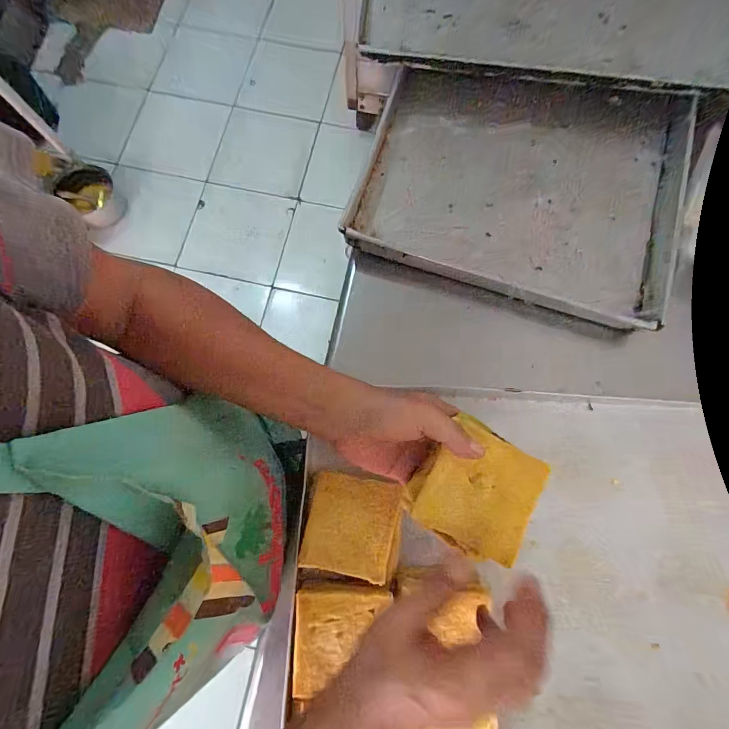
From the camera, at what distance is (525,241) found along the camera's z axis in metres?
0.49

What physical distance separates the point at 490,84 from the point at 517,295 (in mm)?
315

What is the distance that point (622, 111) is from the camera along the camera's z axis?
51.7cm

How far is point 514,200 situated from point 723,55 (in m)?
0.45

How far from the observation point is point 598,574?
1.295 ft

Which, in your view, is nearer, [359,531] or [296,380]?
[296,380]

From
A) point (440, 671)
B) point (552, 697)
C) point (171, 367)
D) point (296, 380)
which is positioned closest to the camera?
point (440, 671)

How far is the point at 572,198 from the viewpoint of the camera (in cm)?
51.2

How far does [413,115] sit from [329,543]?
1.914 ft

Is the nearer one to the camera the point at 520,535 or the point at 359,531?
the point at 520,535

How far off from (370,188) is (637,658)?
61.8cm

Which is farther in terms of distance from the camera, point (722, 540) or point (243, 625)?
point (722, 540)

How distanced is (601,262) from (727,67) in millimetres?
438

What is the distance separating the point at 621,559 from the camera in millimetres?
397

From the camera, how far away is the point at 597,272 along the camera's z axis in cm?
48.1

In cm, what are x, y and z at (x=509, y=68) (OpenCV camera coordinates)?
(20.0, -40.7, 50.4)

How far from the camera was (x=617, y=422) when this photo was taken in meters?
0.42

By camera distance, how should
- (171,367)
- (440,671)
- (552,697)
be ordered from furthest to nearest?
(552,697), (171,367), (440,671)

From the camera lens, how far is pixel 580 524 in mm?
406

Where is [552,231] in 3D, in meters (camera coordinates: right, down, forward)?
(0.253, -0.179, 0.493)

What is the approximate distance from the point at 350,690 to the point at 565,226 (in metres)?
0.56

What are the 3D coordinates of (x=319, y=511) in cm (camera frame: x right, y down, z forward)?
(-4.7, 15.4, 38.2)

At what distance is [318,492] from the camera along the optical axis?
1.262 ft
